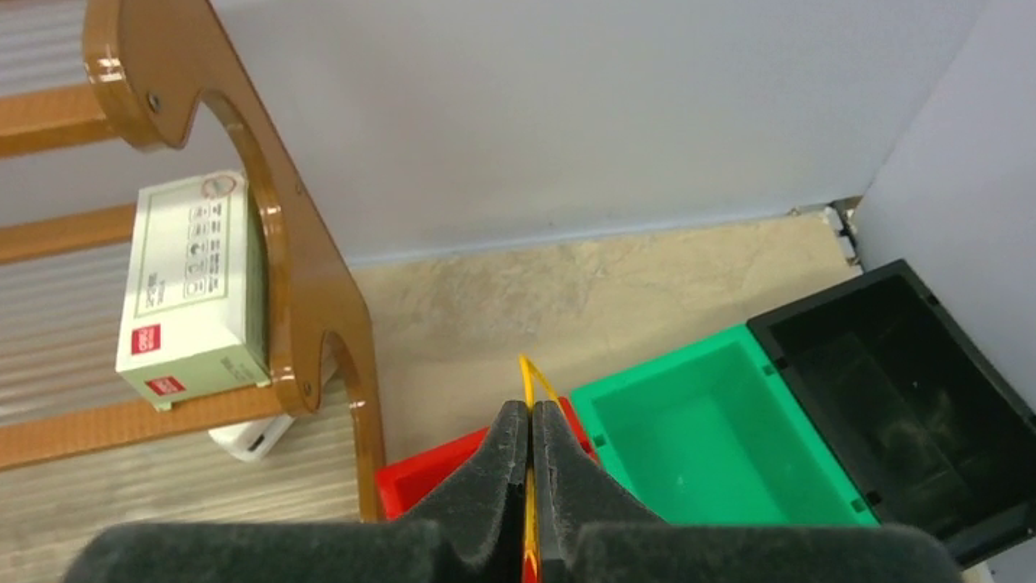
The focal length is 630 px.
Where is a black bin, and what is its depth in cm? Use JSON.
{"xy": [912, 398], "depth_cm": 43.8}
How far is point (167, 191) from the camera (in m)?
0.313
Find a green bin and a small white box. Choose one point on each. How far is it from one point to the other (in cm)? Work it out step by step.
Green bin: at (695, 427), depth ≈ 43.9 cm
Small white box: at (193, 288), depth ≈ 27.9 cm
Gap in the image plane ≈ 27.7 cm
Depth gap = 43.9 - 27.9 = 16.0 cm
Total distance = sqrt(gap in the image plane^2 + depth gap^2) = sqrt(27.7^2 + 16.0^2) = 32.0 cm
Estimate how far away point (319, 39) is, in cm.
34.6
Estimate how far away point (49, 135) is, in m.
0.193
